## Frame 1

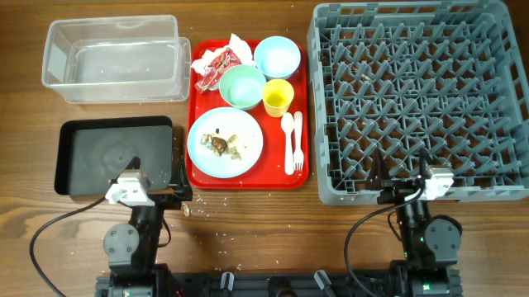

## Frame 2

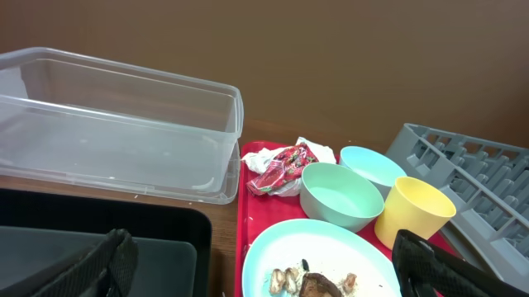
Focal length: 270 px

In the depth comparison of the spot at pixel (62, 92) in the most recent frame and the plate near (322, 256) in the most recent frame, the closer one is the plate near (322, 256) in the most recent frame.
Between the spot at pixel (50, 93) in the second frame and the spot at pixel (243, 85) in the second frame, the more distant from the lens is the spot at pixel (243, 85) in the second frame.
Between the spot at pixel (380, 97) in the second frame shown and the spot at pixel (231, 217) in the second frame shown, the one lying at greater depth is the spot at pixel (380, 97) in the second frame shown.
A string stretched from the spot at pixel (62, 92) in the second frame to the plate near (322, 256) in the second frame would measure 473 mm.
